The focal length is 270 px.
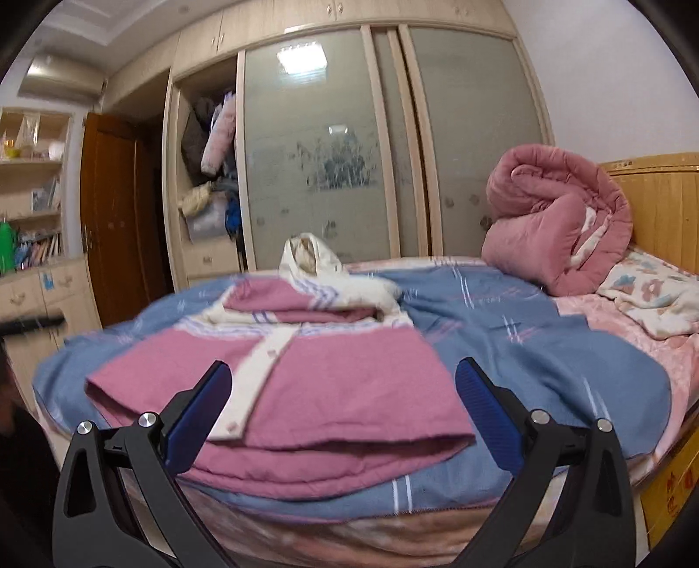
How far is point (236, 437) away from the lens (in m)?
0.241

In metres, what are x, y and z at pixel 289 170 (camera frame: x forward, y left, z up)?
(1.305, 0.297, 0.603)

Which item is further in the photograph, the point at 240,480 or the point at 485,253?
the point at 485,253

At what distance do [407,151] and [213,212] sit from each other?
117.5 cm

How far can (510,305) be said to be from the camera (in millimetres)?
553

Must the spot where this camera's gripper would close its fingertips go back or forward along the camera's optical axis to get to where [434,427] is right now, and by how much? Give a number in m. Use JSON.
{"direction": "forward", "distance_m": 0.098}

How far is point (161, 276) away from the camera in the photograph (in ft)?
7.415

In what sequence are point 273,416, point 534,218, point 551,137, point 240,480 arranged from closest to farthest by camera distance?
1. point 240,480
2. point 273,416
3. point 534,218
4. point 551,137

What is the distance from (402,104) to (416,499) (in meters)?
1.554

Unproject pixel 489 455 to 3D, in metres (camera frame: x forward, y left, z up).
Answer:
(0.208, -0.149, -0.178)

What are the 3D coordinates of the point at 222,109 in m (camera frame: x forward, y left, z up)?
(1.340, 0.806, 1.145)

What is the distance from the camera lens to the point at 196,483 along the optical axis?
208 millimetres

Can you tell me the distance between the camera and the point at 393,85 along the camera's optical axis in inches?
45.57

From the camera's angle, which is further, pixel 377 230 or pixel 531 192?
pixel 377 230

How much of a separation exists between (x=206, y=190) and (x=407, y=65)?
1408 millimetres

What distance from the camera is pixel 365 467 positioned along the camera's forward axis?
0.223m

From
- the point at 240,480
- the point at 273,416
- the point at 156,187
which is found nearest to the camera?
the point at 240,480

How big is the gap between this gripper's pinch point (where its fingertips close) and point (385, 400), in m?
0.177

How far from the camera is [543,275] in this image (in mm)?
618

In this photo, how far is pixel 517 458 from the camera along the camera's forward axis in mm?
54

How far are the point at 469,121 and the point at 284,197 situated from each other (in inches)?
43.07

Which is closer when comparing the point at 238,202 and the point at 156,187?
the point at 238,202

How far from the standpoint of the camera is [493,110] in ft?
3.597

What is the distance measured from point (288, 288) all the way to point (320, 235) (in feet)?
2.531

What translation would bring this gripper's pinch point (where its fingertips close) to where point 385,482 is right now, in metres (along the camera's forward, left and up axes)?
(0.080, -0.038, -0.158)

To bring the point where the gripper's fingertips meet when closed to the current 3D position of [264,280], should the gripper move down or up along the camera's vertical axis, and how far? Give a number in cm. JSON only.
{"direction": "up", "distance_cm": 4.8}

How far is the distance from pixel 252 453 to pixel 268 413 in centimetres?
5.6
